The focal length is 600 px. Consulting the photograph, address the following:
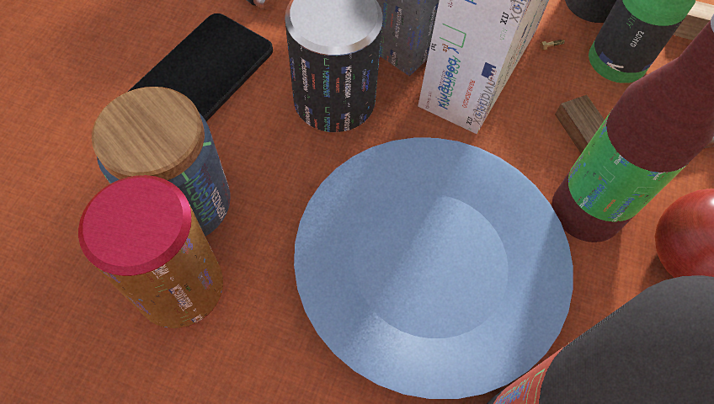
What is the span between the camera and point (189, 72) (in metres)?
0.547

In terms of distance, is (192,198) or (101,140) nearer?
(101,140)

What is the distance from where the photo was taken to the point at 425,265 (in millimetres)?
473

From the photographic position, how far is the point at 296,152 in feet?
1.712

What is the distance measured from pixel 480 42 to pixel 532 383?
253 millimetres

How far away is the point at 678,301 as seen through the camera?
8.15 inches

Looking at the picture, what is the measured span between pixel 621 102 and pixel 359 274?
0.223m

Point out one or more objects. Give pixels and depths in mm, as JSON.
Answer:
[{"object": "can", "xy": [152, 250], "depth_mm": 346}, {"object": "jar", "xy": [163, 148], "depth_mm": 390}, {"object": "plate", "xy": [434, 268], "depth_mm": 473}]

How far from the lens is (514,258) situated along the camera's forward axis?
47.6 centimetres

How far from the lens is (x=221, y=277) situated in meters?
0.453

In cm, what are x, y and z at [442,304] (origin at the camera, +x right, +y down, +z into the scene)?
(6.5, 7.8, 45.9)

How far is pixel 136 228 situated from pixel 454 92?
28.2 cm

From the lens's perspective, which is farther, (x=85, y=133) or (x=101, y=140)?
(x=85, y=133)

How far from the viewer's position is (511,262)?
476 millimetres

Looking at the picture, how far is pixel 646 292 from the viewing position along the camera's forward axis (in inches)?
8.85

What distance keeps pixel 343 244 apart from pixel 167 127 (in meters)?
0.162

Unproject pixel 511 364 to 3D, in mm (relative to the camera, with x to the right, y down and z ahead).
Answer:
(110, 116, 427)
